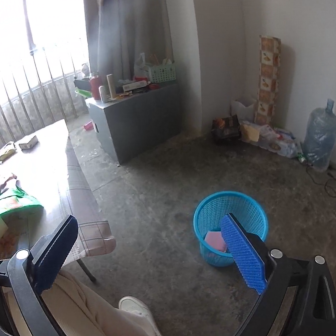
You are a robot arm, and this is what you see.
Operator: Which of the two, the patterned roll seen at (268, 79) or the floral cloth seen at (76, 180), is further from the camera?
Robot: Looks like the patterned roll.
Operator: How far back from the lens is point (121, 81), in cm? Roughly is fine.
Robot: Approximately 107 centimetres.
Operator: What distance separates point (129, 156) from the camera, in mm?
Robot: I'd estimate 1144 millimetres.
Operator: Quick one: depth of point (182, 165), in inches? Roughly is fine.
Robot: The camera is 43 inches from point (182, 165).
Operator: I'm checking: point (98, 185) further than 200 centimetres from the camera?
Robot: no
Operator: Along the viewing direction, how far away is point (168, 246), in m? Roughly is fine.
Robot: About 0.69 metres from the camera.
